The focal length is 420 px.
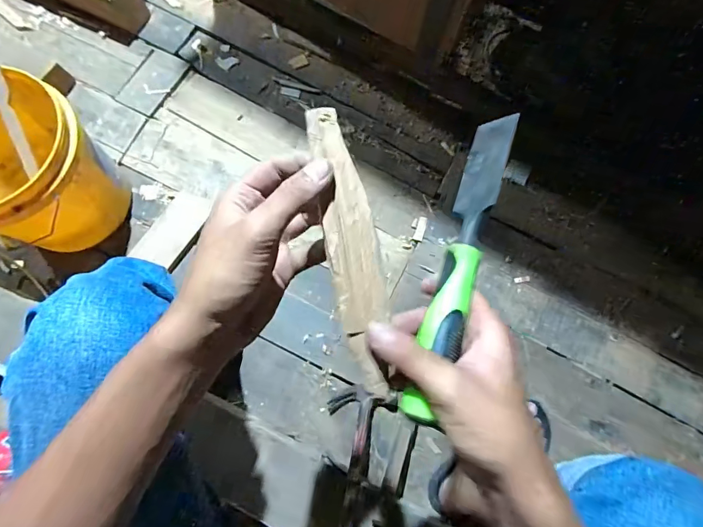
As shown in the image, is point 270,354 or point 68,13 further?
point 68,13

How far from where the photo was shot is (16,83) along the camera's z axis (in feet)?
2.239

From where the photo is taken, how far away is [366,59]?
0.974 meters

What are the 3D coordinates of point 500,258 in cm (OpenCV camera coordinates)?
(31.8, -1.2, 89.6)

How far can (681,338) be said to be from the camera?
2.711ft

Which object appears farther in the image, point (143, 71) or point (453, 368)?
point (143, 71)

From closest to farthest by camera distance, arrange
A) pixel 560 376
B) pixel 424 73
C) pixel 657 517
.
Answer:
pixel 657 517, pixel 560 376, pixel 424 73

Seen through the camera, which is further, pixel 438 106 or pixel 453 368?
pixel 438 106

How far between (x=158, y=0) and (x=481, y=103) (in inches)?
31.57

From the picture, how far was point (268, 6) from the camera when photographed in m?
0.991

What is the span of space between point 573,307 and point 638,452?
28.2 cm

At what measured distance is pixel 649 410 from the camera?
0.833 metres

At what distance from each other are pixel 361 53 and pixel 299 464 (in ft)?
2.874

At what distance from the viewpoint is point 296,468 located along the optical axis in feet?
2.279

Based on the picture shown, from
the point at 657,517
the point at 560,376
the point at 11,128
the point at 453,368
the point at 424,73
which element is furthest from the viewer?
the point at 424,73

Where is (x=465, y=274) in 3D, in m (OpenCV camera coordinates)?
(0.084, 0.008, 0.309)

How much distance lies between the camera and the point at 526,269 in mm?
884

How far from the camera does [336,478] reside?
2.177ft

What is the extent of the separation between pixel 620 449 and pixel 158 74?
125.0cm

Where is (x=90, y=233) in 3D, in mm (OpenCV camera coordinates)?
(-499, -58, 807)

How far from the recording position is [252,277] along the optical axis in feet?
0.845

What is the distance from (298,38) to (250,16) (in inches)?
4.91

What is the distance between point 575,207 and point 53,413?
92.3cm
